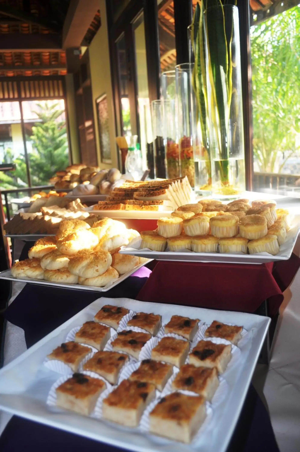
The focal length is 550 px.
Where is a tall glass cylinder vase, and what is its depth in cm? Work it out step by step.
Pixel: (224, 101)
Opposite edges: (221, 6), (228, 197)
Span in pixels = √((228 − 221)² + (197 − 6)²) = 191 px
Physical span ≈ 41.4 cm
Distance = focal length × physical span / span in pixels = 550 × 41.4 / 191 = 119.2 cm
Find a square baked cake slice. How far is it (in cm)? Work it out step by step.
Pixel: (178, 416)
Opposite edges: (149, 427), (205, 406)
Span in pixels = √((205 − 149)² + (427 − 406)²) = 60 px
Physical span ≈ 6.4 cm
Distance = focal length × physical span / span in pixels = 550 × 6.4 / 60 = 58.7 cm
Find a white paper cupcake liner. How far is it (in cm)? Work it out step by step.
Pixel: (166, 440)
Opposite edges: (140, 422), (210, 418)
Span in pixels = √((210 − 140)² + (422 − 418)²) = 70 px
Physical span ≈ 7.7 cm
Distance = focal length × physical span / span in pixels = 550 × 7.7 / 70 = 60.5 cm
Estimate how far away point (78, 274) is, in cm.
85.8
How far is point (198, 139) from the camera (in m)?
1.290
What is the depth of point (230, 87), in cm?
117.4
